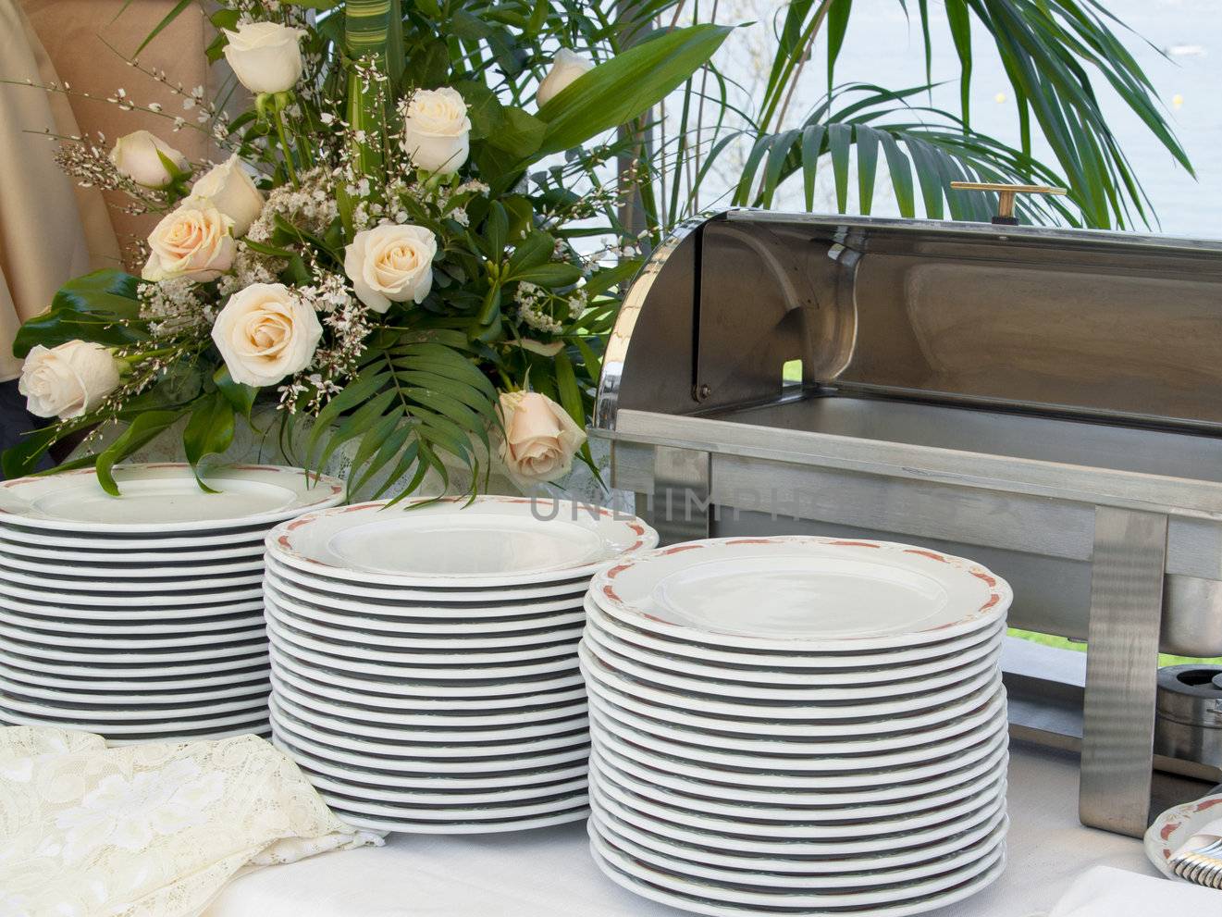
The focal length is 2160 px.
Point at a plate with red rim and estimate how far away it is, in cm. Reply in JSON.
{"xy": [801, 595], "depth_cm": 139.3}
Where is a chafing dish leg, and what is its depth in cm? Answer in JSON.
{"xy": [1121, 671], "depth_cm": 138.2}
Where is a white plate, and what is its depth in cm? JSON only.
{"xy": [788, 659], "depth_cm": 123.3}
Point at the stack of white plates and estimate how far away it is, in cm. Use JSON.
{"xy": [796, 726], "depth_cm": 123.9}
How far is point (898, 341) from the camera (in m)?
1.863
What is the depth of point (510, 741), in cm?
137.2
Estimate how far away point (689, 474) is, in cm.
157.5
